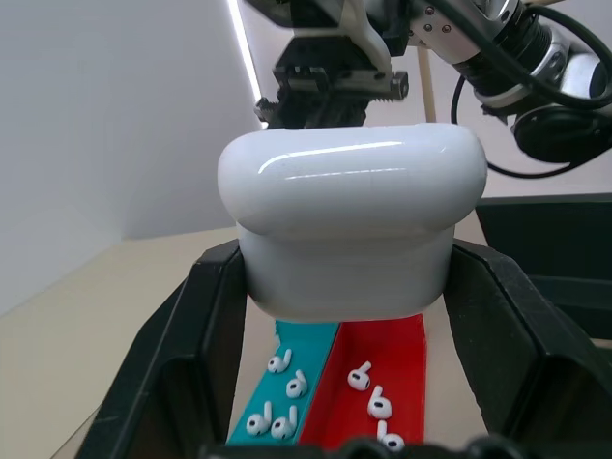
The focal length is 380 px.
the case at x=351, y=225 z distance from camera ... 7 centimeters
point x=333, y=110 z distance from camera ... 22 centimeters
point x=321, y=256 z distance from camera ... 8 centimeters
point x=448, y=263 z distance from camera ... 9 centimeters
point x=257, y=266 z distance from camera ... 9 centimeters
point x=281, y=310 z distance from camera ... 9 centimeters
